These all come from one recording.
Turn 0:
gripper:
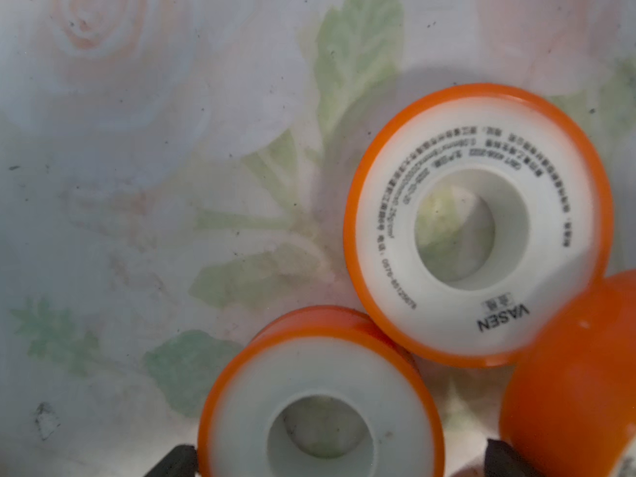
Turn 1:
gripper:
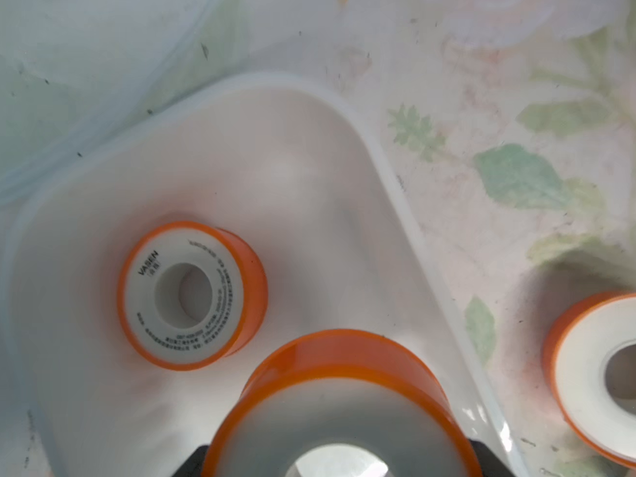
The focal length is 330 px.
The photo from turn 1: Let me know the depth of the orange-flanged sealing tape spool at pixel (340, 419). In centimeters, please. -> 6.4 centimetres
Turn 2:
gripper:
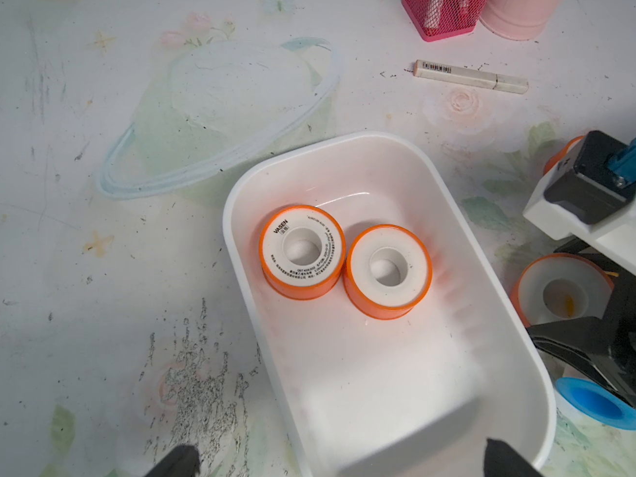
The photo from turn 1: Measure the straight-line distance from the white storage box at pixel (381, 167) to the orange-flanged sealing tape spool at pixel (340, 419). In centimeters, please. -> 8.0 centimetres
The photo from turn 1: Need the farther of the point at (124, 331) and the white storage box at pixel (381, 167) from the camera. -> the point at (124, 331)
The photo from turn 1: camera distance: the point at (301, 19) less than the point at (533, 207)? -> no
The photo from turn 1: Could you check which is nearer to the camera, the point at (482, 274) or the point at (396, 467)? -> the point at (396, 467)
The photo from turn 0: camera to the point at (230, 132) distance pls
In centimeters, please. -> 11.4 centimetres
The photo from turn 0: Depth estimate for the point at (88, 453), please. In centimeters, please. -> 12.0 centimetres
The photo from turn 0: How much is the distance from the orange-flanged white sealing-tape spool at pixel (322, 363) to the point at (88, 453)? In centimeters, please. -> 10.0 centimetres
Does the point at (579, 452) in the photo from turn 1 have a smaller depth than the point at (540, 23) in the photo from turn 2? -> yes
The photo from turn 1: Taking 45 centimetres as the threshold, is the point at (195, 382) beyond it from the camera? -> no
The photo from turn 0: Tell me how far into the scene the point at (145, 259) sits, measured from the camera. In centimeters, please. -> 11.8 centimetres
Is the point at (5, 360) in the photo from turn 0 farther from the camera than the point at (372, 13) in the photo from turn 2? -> no
